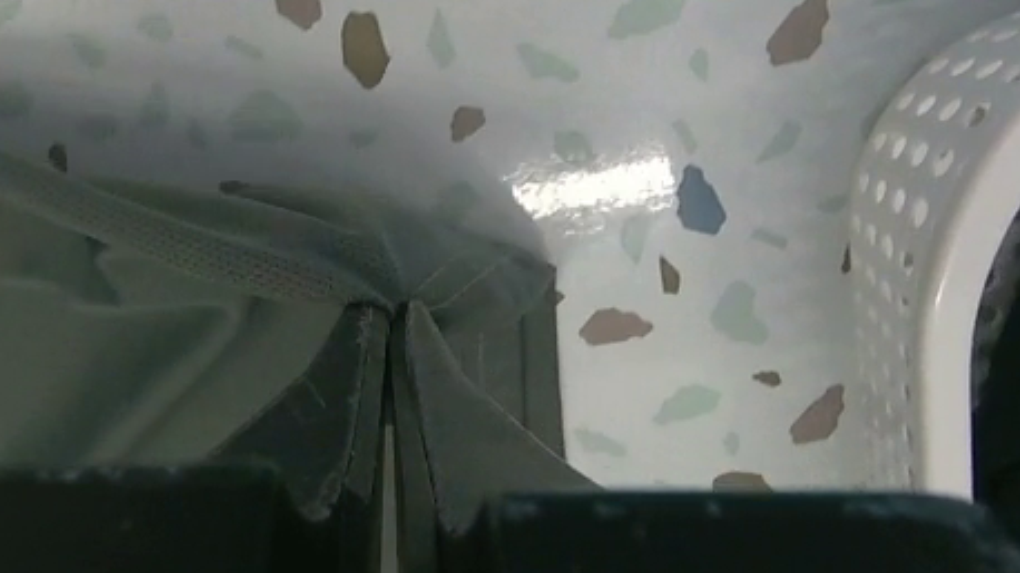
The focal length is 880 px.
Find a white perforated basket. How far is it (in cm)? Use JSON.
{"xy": [994, 137], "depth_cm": 15.4}
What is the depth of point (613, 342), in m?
0.262
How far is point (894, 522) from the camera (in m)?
0.032
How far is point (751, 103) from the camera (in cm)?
23.8
